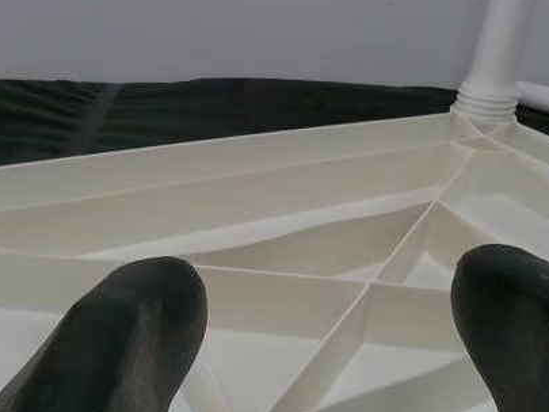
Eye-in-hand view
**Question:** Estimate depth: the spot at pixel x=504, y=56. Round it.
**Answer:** 43 cm

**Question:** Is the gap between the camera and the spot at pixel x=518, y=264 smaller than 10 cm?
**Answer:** yes

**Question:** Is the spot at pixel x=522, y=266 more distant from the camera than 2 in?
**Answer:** yes

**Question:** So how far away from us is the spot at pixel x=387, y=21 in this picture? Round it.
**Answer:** 60 cm

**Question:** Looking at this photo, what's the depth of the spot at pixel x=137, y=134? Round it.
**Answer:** 45 cm

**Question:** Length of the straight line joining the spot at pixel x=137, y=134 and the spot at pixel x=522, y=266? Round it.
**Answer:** 40 cm

